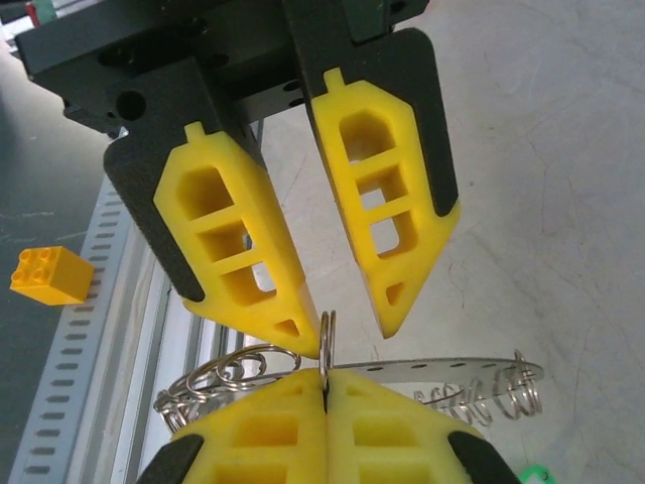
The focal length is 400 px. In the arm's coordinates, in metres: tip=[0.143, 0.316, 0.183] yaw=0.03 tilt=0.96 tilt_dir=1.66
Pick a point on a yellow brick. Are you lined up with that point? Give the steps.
Yellow brick: pixel (50, 274)
Spot straight below the gripper: (349, 432)
Offset right in the image ~ -0.206 m
Offset up in the image ~ 0.101 m
Image right, in the arm's axes = (cos(yaw), sin(yaw)) = (cos(0.03), sin(0.03)) = (1.000, 0.030)
Image up, in the arm's axes = (-sin(yaw), cos(yaw)) = (-0.030, 1.000)
Move = offset right * image right + offset up * image up = -0.206 * (1.000, 0.030) + 0.101 * (-0.030, 1.000) = (-0.209, 0.095) m
Target = tip + move = (0.143, 0.316) + (-0.209, 0.095) = (-0.066, 0.411) m
Distance to move = sqrt((-0.209)**2 + 0.095**2) = 0.230 m
Lined up (within 0.02 m)? 0.230 >= 0.02, so no
